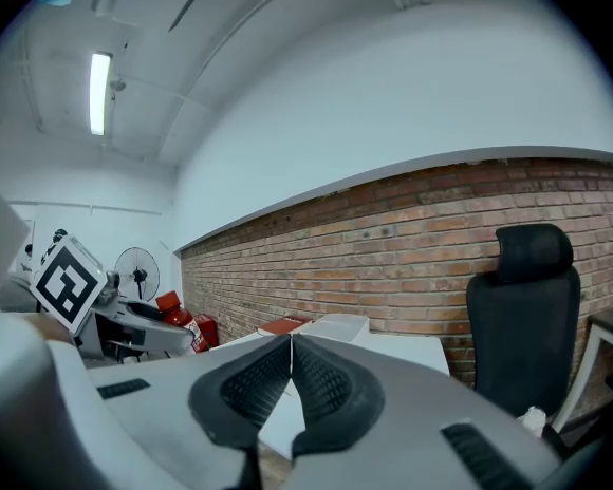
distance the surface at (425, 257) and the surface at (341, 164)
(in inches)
Around 19.6 inches.
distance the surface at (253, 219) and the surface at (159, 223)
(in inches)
Around 85.7 inches.
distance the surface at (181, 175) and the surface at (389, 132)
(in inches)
Around 111.6 inches.
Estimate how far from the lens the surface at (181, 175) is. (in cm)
Around 201.6 centimeters.
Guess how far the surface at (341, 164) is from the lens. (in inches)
Around 24.3 inches.
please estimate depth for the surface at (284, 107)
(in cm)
Around 80.1 centimeters.
